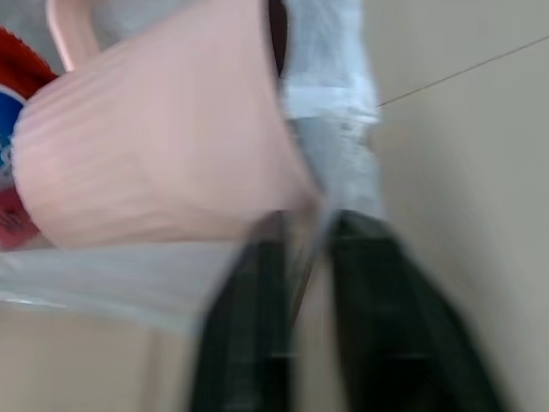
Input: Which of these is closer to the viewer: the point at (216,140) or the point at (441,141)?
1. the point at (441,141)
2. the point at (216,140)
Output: 2
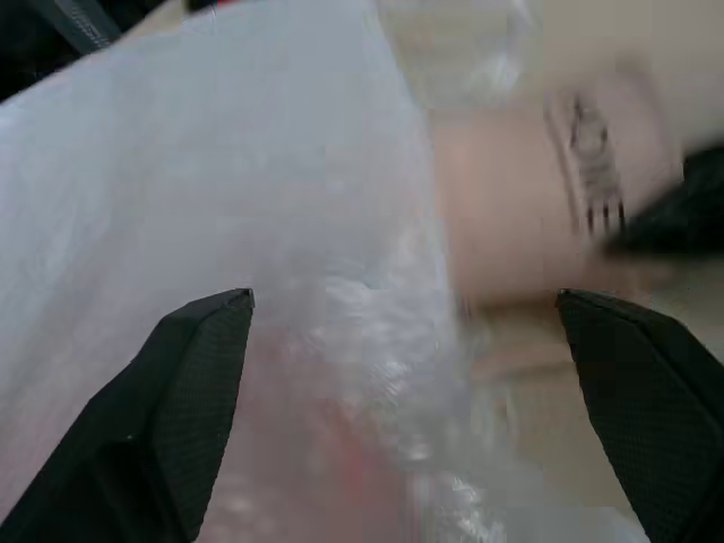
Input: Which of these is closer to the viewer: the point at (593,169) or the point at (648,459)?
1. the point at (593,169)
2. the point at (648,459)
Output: 2
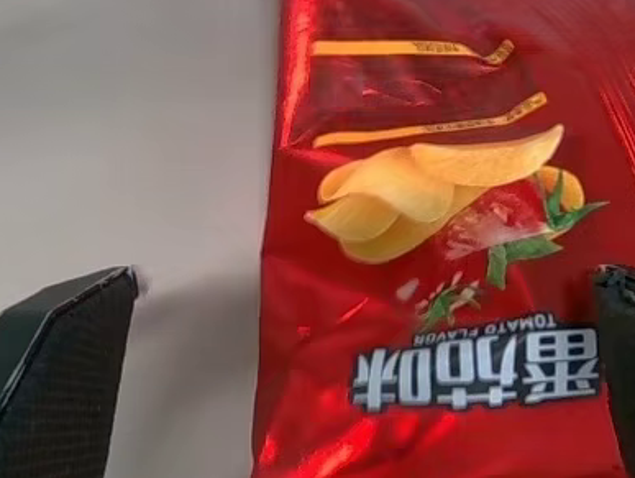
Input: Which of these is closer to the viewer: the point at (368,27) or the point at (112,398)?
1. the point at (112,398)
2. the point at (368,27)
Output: 1
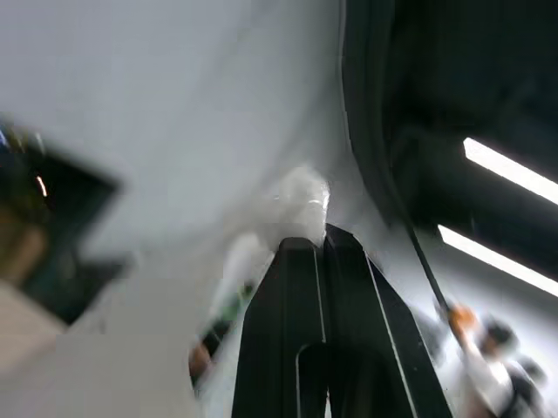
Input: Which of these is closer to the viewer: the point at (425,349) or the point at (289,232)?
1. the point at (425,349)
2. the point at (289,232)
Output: 1
